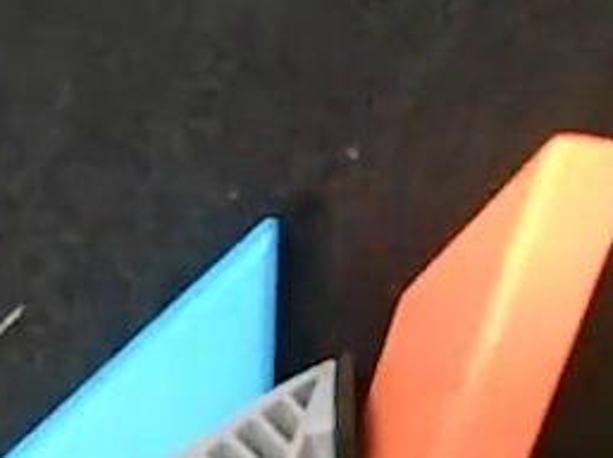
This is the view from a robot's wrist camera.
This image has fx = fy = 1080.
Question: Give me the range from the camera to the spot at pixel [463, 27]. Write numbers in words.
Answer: eleven centimetres

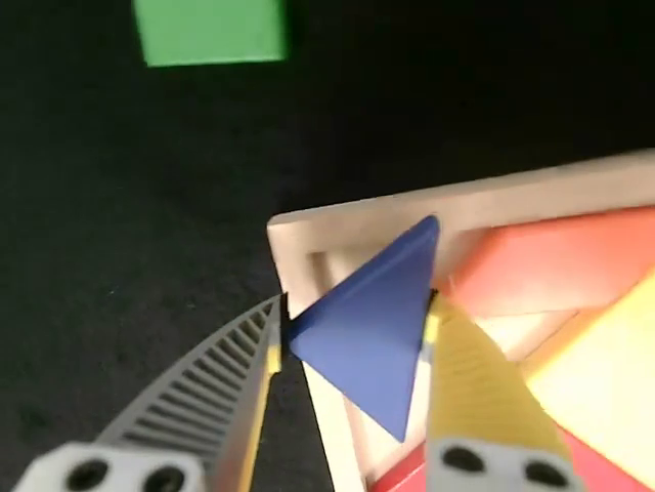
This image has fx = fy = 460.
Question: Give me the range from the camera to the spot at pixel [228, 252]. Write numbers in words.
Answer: fifteen centimetres

